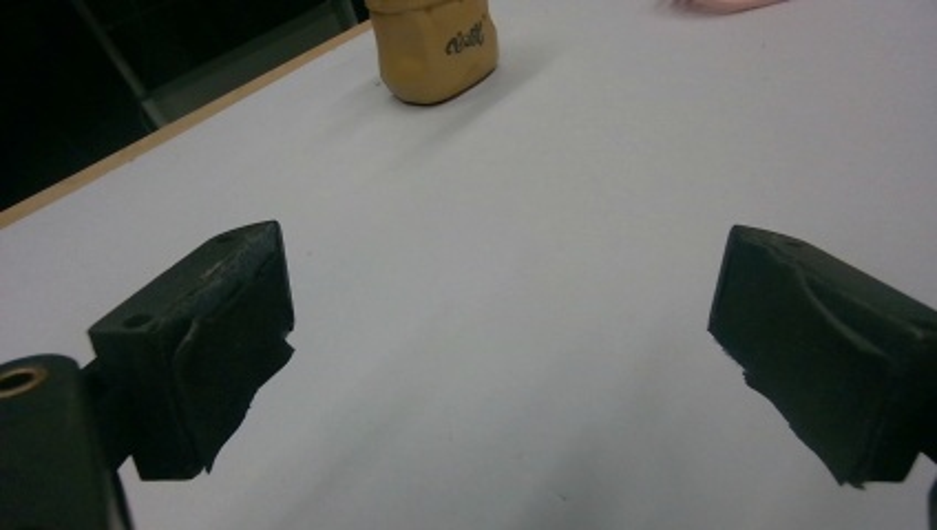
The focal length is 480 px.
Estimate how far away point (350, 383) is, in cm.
17.5
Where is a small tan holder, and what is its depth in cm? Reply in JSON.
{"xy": [434, 34], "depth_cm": 29.1}
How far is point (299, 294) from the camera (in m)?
0.216
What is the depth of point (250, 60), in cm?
162.7
